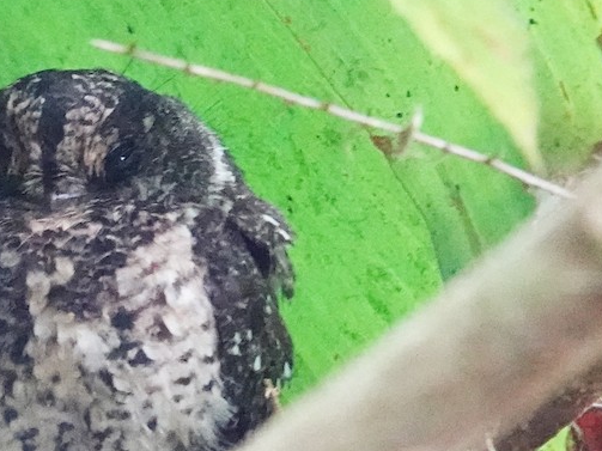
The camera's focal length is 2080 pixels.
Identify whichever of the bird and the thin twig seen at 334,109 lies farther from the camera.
bird
